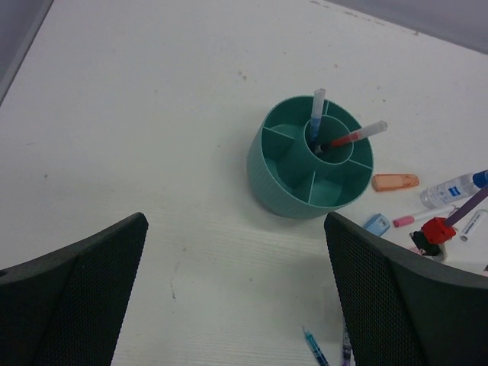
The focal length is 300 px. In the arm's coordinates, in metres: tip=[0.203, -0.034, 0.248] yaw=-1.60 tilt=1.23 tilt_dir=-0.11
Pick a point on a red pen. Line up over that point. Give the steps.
Red pen: at (351, 139)
Going straight down, the gripper lands at: (197, 276)
Gap right in the image ≈ 0.153 m
Gap up in the image ≈ 0.139 m
Image right, in the arm's axes = (cos(yaw), sin(yaw)) = (cos(-1.60), sin(-1.60)) = (-0.029, -1.000)
Image up, in the arm's axes = (-sin(yaw), cos(yaw)) = (1.000, -0.029)
Move = gap right * image right + gap up * image up = 0.153 * (-0.029, -1.000) + 0.139 * (1.000, -0.029) = (0.135, -0.157) m
Target = tip + move = (0.203, -0.034) + (0.135, -0.157) = (0.338, -0.191) m
Length of the move = sqrt(0.135^2 + (-0.157)^2) = 0.207 m
Already lined up (within 0.02 m)? 0.207 >= 0.02, so no
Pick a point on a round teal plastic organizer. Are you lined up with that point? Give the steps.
Round teal plastic organizer: at (267, 180)
Going straight down, the gripper lands at: (197, 276)
Gap right in the image ≈ 0.067 m
Gap up in the image ≈ 0.100 m
Image right, in the arm's axes = (cos(yaw), sin(yaw)) = (cos(-1.60), sin(-1.60)) = (-0.029, -1.000)
Image up, in the arm's axes = (-sin(yaw), cos(yaw)) = (1.000, -0.029)
Move = gap right * image right + gap up * image up = 0.067 * (-0.029, -1.000) + 0.100 * (1.000, -0.029) = (0.098, -0.070) m
Target = tip + move = (0.203, -0.034) + (0.098, -0.070) = (0.301, -0.104) m
Length of the move = sqrt(0.098^2 + (-0.070)^2) = 0.120 m
Lined up (within 0.02 m)? 0.120 >= 0.02, so no
